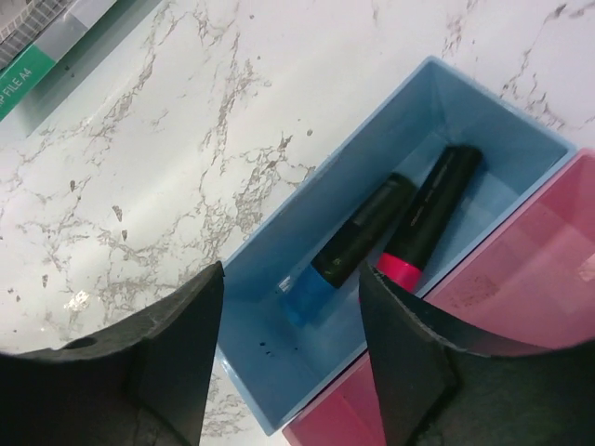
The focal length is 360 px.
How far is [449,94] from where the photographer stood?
0.577 ft

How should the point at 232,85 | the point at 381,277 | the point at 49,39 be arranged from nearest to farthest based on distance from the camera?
1. the point at 381,277
2. the point at 232,85
3. the point at 49,39

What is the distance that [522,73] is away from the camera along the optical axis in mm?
218

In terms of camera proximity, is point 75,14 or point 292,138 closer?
point 292,138

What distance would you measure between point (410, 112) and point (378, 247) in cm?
7.9

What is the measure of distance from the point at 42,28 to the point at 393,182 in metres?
0.32

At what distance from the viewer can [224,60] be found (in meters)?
0.29

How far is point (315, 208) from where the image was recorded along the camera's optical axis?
0.638 ft

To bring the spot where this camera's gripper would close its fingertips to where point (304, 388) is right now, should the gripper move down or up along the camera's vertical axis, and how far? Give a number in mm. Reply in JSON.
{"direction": "down", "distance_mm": 65}

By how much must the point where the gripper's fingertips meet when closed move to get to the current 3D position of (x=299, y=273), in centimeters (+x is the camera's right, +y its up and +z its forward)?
(0.4, -1.1, 8.3)

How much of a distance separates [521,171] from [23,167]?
41.1cm

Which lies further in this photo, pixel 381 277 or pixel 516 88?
pixel 516 88

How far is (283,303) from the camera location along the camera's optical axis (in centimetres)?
22.0

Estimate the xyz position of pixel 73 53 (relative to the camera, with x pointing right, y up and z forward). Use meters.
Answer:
(-0.218, 0.167, 0.352)

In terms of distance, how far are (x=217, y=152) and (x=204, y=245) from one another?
0.235ft

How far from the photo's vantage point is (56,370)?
0.147 ft

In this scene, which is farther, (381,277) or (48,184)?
(48,184)

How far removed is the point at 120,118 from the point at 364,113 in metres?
0.21

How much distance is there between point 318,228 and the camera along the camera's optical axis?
214 millimetres

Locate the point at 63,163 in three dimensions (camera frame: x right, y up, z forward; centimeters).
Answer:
(-21.3, 5.6, 33.0)

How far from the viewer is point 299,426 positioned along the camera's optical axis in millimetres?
154

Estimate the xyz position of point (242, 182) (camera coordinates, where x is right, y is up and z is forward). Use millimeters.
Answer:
(-39, 30, 266)

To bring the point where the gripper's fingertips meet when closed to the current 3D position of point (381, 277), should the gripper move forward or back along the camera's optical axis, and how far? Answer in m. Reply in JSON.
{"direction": "back", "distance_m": 0.023}

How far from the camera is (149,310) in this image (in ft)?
0.32

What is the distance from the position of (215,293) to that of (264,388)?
0.06 metres

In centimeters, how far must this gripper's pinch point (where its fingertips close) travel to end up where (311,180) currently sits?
4.9

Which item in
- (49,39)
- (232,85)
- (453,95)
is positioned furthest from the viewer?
(49,39)
